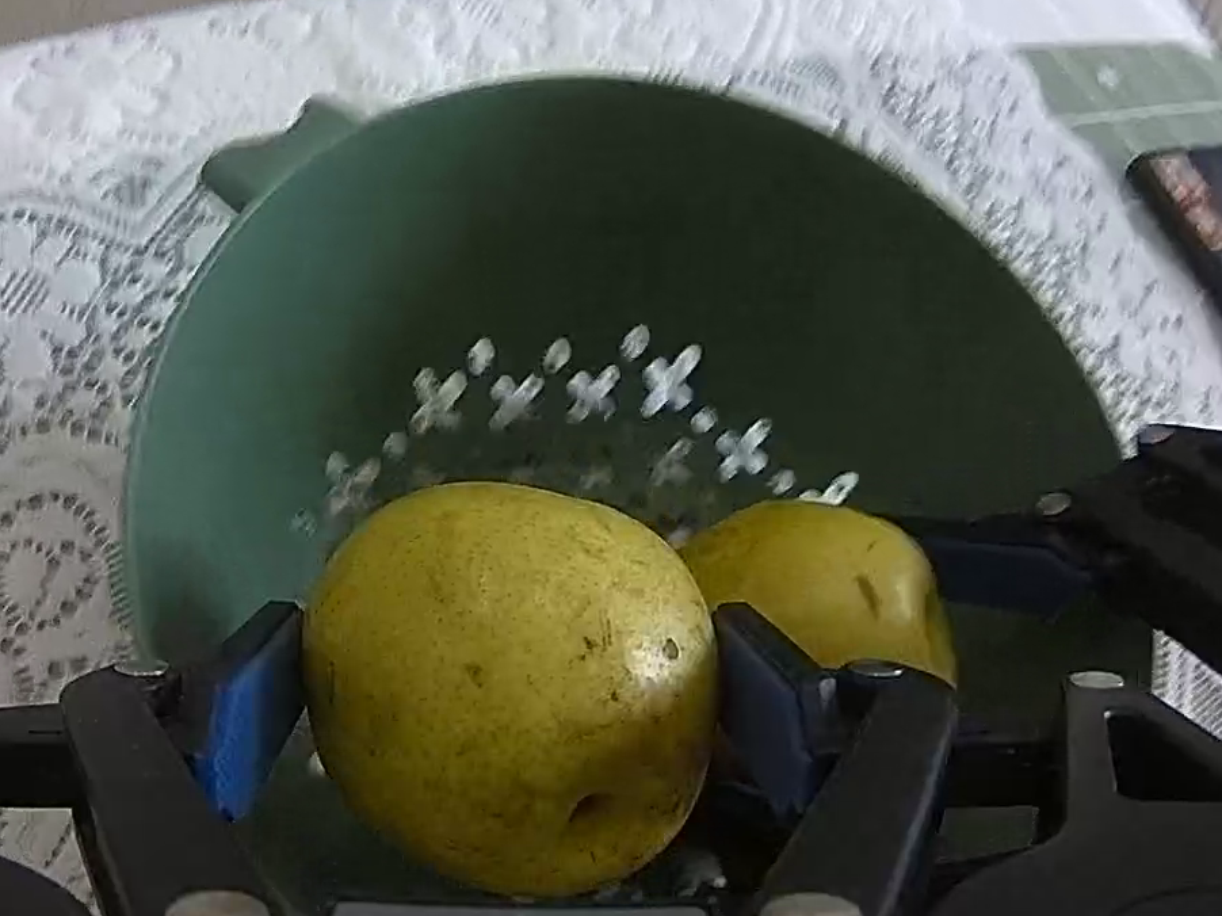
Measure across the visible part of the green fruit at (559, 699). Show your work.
Real span ≈ 5.5 cm
Edges: (303, 649), (712, 729)
Span in pixels = √((712 - 303)² + (729 - 649)²) = 417 px
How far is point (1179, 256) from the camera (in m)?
0.358
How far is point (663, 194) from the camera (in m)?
0.238
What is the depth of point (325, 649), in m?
0.129
